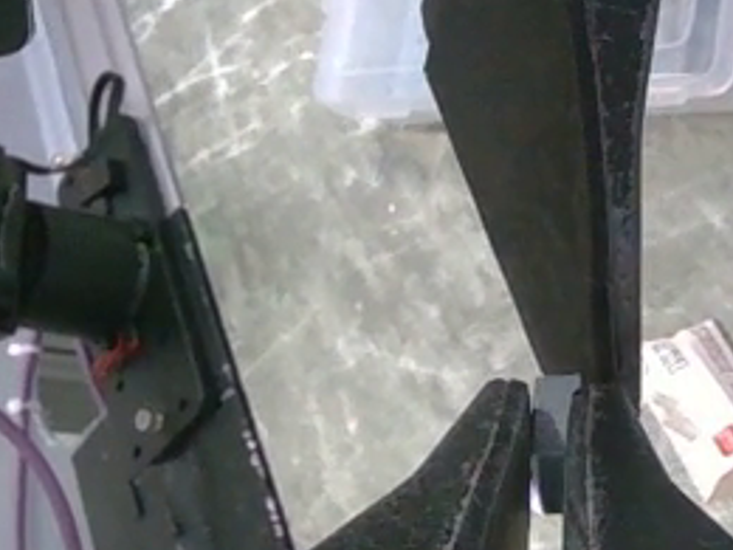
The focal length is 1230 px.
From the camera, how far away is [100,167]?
0.689m

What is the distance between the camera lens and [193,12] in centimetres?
69.1

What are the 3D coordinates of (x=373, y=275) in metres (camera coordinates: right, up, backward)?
(0.005, 0.000, -0.540)

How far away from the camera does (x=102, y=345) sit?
658 mm

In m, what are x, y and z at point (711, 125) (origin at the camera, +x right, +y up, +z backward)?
(0.123, 0.053, -0.420)

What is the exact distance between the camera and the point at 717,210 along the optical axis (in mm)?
411

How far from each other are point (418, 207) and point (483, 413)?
40.1cm

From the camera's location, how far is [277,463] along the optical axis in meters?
0.564

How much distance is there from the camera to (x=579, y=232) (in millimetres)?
149

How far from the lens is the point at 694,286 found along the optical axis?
0.413 meters

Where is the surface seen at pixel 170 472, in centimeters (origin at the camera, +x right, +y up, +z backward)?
(-9.0, -9.4, -61.6)

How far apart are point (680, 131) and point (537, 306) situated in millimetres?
287

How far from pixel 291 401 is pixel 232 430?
41 millimetres

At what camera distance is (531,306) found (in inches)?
6.52

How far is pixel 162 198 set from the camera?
2.213 ft
